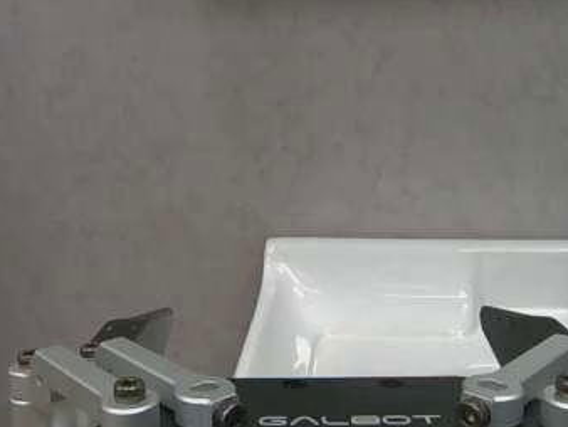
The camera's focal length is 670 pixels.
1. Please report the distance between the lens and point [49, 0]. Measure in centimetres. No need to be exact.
65 centimetres.
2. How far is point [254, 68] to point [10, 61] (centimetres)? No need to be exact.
25 centimetres.
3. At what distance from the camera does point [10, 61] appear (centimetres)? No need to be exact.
67 centimetres.
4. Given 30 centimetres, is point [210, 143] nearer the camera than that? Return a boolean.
False
